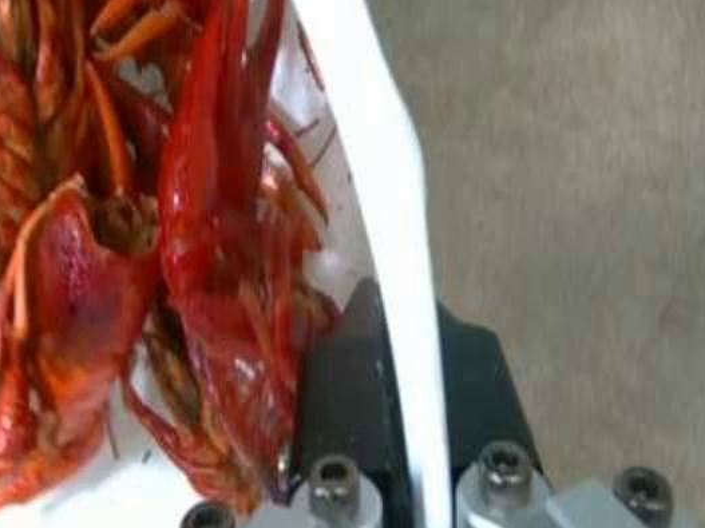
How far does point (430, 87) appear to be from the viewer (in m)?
0.718

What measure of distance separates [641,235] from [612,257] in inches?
1.25

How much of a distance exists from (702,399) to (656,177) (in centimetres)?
17.1

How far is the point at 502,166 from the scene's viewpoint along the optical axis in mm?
700

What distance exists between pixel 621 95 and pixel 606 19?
5.9 cm

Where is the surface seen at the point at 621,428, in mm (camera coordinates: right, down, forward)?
(274, 126, 674)

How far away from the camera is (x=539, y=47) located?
26.81 inches

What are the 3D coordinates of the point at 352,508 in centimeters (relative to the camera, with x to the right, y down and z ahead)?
(0.0, 2.5, 9.0)

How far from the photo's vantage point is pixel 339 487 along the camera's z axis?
0.295ft

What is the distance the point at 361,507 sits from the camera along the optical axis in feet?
0.298

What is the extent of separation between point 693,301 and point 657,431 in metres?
0.104

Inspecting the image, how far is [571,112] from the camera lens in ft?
2.215

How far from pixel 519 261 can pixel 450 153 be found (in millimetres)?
115

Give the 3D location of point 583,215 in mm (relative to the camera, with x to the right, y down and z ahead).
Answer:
(237, -37, 676)

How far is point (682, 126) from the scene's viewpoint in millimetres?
644

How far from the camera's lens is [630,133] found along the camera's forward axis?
0.659m

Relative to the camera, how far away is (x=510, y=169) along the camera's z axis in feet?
2.286

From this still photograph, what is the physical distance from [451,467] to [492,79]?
0.637m
